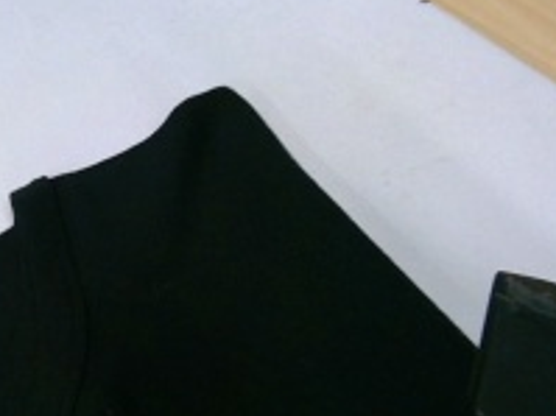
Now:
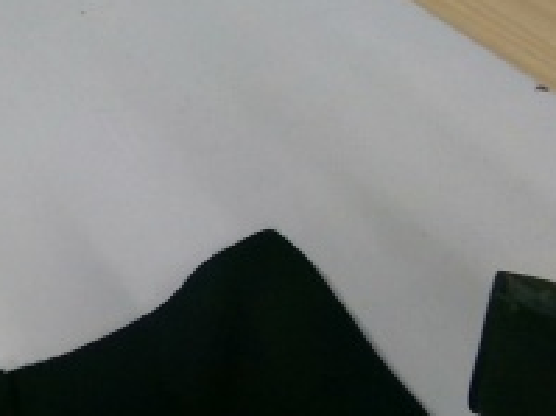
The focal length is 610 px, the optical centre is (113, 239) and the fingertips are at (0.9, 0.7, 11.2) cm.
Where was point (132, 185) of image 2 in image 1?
[134, 69]
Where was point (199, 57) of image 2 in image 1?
out of view
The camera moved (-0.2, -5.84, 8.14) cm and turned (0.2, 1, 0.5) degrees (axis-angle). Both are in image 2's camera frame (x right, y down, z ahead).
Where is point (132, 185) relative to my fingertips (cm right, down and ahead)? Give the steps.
In image 1: (134, 69)
Lens distortion: small
With the camera's turn undone = (134, 69) rotated by (-0.2, -1, -0.5) degrees = (122, 71)
Disparity in y = 71 - 185 = -114 px
Pixels from centre = 71 - 239 = -168 px
Depth = (focal length * move down - pixels from centre * move ahead) / disparity = (610 * (-5.84) - (-168) * 8.14) / (-114) = (-3562.4 - (-1367.52)) / (-114) = -2194.88 / (-114) = 19.3 cm
Right of the camera = (x - centre x) * depth / focal length = (132 - 113) * 19.3 / 610 = 0.6 cm
Down from the camera = (y - centre y) * depth / focal length = (185 - 239) * 19.3 / 610 = -1.7 cm
From the fingertips = (right, down, depth) - fingertips = (0.6, -1.7, 19.3) - (0.9, 0.7, 11.2) = (-0.3, -2.4, 8.1) cm
Would the fingertips close on that exact spot? no
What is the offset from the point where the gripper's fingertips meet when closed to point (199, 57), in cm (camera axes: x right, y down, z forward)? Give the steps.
In image 1: out of view, so can't triangulate
Depth by eye: about 21.5 cm
Right of the camera = (x - centre x) * depth / focal length = (199 - 113) * 21.5 / 610 = 3.0 cm
Down from the camera = (y - centre y) * depth / focal length = (57 - 239) * 21.5 / 610 = -6.4 cm
From the fingertips = (right, down, depth) - fingertips = (3.0, -6.4, 21.5) - (0.9, 0.7, 11.2) = (2.1, -7.1, 10.3) cm
Would the fingertips close on that exact spot? no
